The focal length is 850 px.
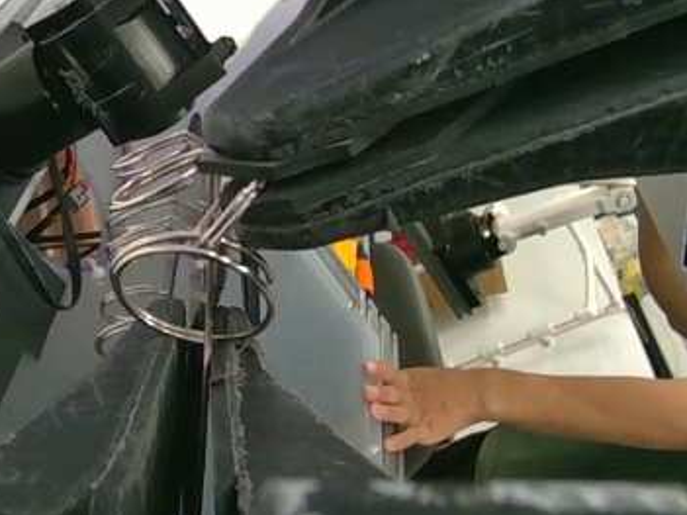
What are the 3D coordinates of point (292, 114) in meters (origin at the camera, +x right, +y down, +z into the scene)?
(-0.006, -0.016, 0.097)

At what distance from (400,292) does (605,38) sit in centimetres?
104.6

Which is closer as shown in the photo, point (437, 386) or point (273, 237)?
point (273, 237)

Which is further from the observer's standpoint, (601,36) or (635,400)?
(635,400)

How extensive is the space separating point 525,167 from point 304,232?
0.094 ft

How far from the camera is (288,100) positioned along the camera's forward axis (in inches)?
3.84

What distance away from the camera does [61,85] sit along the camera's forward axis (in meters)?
0.432

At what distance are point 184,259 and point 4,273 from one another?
354 mm

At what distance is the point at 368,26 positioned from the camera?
11.0 centimetres

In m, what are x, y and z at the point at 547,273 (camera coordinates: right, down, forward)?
(0.668, 0.048, 2.953)

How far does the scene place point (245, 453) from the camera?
3.20 inches

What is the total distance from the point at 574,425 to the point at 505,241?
0.650 m

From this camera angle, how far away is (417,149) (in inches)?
4.13

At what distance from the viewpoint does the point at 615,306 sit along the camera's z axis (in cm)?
272.1

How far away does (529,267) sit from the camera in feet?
9.968

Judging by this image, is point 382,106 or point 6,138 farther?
point 6,138

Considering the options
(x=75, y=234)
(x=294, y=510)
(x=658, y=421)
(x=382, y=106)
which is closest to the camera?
(x=294, y=510)

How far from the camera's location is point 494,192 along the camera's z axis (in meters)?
0.109

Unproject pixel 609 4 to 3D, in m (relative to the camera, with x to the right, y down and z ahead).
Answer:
(0.031, -0.030, 0.103)

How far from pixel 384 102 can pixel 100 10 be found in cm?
33.0

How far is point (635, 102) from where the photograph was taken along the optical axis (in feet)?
0.359

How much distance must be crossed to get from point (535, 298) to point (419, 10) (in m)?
2.884

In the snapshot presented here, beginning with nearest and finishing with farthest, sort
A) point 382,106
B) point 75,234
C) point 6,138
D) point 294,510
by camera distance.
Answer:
point 294,510
point 382,106
point 6,138
point 75,234
